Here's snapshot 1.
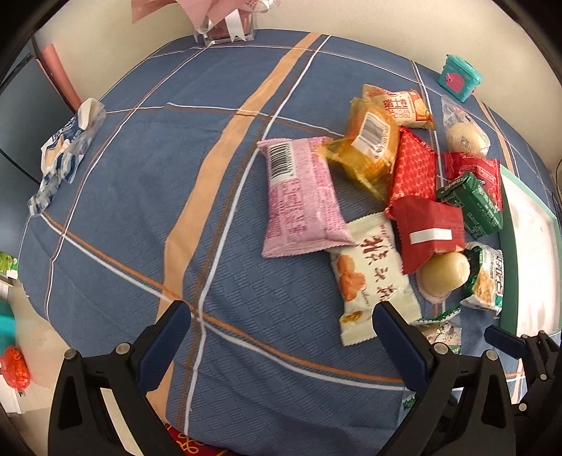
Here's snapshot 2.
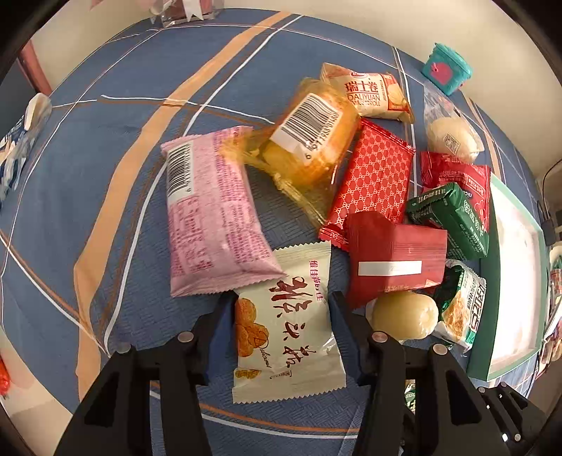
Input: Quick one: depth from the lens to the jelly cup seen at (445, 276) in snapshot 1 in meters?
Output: Approximately 0.126m.
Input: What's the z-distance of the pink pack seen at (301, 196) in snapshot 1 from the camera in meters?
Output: Approximately 0.138m.
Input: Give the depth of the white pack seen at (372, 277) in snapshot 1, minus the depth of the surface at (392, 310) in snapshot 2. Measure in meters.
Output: 0.027m.
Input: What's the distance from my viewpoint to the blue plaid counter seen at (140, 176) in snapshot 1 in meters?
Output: Approximately 0.187m.
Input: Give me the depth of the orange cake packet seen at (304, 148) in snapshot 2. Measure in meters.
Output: Approximately 0.100m.
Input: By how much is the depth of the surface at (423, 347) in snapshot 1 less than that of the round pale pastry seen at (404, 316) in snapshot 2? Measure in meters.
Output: 0.039m.
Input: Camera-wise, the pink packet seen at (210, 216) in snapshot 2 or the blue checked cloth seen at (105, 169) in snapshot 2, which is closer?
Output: The pink packet.
